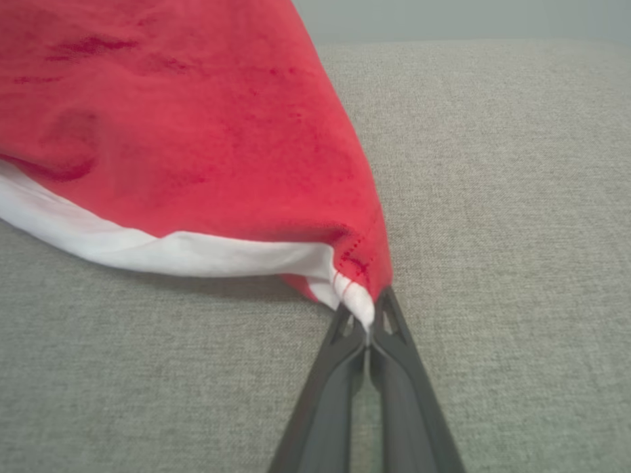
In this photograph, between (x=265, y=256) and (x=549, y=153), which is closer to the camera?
(x=265, y=256)

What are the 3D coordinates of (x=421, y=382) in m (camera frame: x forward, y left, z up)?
(0.063, -0.021, -0.029)

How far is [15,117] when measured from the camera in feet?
0.57

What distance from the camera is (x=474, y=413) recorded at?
9.0cm

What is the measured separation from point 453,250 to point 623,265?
6.5 centimetres

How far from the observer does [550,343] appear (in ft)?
0.32

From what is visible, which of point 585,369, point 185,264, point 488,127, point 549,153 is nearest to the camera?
point 585,369

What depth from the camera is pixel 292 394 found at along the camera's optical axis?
102mm

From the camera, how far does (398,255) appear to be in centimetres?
12.9

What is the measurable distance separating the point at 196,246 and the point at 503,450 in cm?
11.7

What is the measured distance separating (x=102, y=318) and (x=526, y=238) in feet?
0.54

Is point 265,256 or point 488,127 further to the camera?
point 488,127

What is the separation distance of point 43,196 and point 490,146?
212 millimetres

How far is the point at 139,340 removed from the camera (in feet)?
0.40

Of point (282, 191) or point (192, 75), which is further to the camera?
point (192, 75)

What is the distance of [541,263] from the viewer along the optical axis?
0.12 meters

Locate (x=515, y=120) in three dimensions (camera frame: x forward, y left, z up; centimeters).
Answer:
(18.1, -11.3, 6.6)

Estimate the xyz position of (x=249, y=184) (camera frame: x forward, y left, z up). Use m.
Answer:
(0.140, 0.026, 0.020)

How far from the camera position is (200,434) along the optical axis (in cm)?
9.9

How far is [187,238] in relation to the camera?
0.413 ft

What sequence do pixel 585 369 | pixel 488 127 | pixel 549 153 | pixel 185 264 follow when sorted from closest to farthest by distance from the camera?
pixel 585 369, pixel 185 264, pixel 549 153, pixel 488 127

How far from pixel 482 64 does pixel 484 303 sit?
213 millimetres

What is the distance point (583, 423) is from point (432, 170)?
0.12 metres
